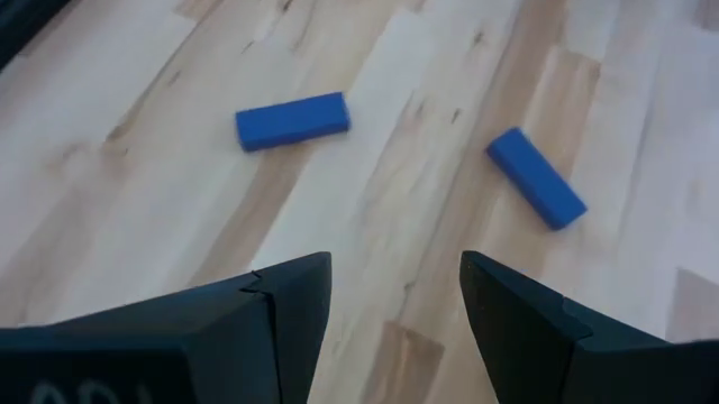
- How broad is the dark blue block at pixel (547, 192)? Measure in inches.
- My estimate is 1.1 inches.
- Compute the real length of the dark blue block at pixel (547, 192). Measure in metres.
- It comes to about 0.074 metres.
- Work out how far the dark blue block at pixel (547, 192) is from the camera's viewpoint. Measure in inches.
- About 9.7 inches from the camera.
